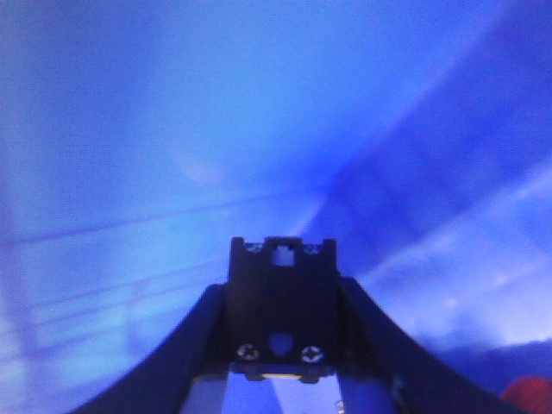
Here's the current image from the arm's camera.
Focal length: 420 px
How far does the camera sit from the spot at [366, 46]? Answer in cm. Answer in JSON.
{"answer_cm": 11.4}
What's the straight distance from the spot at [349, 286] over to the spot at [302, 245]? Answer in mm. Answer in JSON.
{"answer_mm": 16}
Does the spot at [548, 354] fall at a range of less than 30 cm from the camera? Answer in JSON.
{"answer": true}
